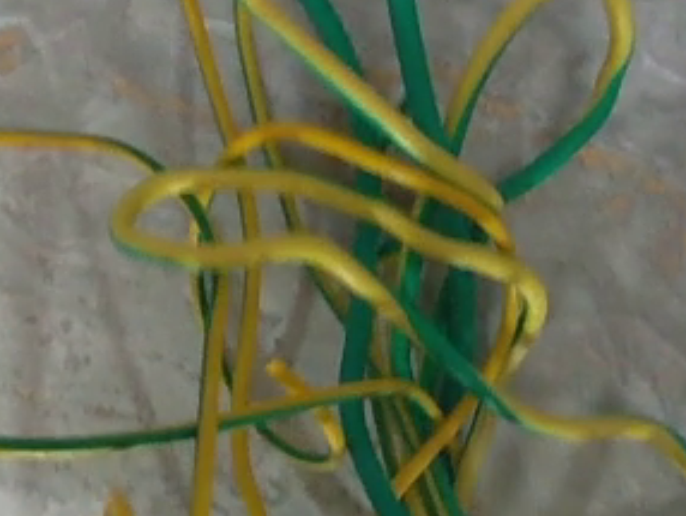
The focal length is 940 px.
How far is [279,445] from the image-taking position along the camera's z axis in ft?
0.417

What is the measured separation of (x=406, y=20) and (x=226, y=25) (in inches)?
0.90

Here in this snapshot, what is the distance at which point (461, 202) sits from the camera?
117 mm

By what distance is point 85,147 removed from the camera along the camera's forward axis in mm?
121

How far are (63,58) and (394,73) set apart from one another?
0.142 feet

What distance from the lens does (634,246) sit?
12.7 centimetres

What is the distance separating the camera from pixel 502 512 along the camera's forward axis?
0.130 metres

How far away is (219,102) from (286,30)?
0.013 metres

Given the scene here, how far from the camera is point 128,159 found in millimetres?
121

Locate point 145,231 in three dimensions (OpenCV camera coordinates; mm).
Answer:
(-26, -4, 122)

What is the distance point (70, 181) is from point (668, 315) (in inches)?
3.15

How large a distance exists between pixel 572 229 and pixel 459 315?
19 millimetres

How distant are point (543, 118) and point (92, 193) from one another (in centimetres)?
5.9

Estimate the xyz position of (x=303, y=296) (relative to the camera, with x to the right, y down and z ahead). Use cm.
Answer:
(-0.5, 0.5, 12.4)

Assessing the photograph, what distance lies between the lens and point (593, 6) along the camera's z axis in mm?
123

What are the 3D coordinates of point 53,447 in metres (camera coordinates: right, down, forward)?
(-0.040, 0.026, 0.126)

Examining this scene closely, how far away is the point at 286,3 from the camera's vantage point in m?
0.120

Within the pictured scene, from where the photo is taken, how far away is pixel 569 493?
13.1 centimetres
